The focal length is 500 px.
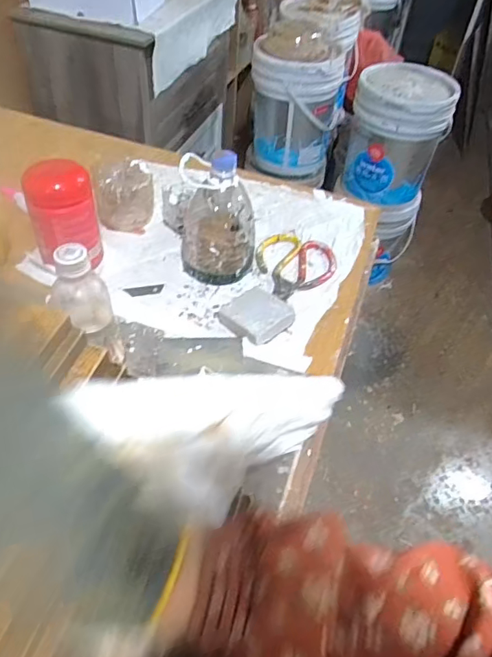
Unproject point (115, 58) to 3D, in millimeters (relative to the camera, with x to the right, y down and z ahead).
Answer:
(-334, -691, 1285)

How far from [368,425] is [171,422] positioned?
135.9 cm

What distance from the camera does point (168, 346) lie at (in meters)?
0.586

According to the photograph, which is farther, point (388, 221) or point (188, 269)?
point (388, 221)

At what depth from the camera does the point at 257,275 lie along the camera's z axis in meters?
0.722

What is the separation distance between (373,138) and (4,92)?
1.070 m

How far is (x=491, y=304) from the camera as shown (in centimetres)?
195.3

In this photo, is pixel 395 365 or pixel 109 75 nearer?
pixel 109 75

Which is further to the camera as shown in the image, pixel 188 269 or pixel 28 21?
pixel 28 21

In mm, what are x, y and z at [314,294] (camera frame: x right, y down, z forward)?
(96, -47, 699)

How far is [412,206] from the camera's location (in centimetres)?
174.7

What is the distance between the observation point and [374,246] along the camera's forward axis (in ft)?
2.641

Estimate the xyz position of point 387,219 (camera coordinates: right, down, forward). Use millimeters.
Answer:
(499, -382, 1767)

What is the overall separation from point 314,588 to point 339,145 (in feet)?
6.753

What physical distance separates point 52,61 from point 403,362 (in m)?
1.405

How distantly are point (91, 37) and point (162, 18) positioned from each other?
0.211 metres

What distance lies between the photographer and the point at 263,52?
1.592 metres

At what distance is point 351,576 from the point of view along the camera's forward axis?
23.9 centimetres

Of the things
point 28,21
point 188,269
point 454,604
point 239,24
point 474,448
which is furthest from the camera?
point 239,24

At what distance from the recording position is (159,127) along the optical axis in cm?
149.8

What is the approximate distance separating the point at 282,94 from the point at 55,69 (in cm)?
68.6

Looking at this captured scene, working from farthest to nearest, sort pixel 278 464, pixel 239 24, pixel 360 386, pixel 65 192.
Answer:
pixel 239 24 → pixel 360 386 → pixel 65 192 → pixel 278 464

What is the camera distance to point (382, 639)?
22.9cm
